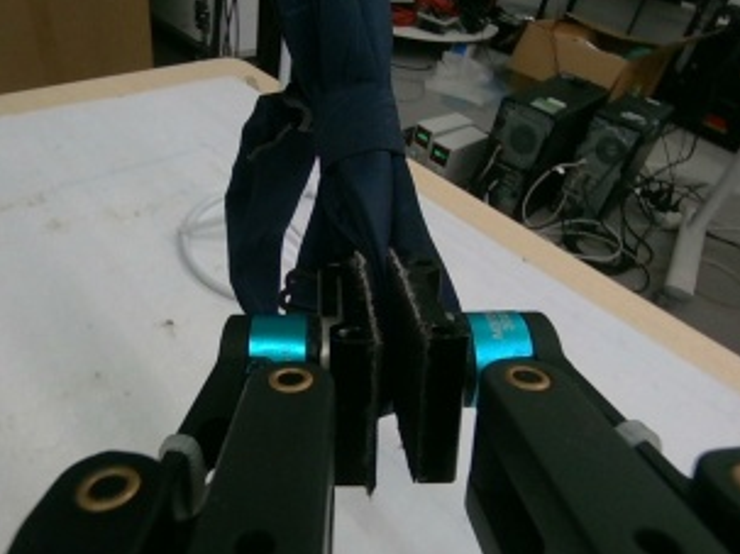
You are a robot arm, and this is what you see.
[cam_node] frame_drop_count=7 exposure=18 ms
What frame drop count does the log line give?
The log line gives a frame drop count of 7.
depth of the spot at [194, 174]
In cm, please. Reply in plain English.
42.7 centimeters.
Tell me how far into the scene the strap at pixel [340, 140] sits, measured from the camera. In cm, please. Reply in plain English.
That's 10.1 centimeters.
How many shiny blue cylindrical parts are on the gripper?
Two of them
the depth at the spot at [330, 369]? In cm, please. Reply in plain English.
I'd estimate 8.2 centimeters.
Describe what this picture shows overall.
A black gripper with two padded jaws reaches over a white tabletop with a light wooden edge, and dark blue fabric hangs just beyond the jaws. On the floor to the right are black electronic boxes, tangled cables and an open cardboard box.
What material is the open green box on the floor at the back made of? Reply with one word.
Cardboard
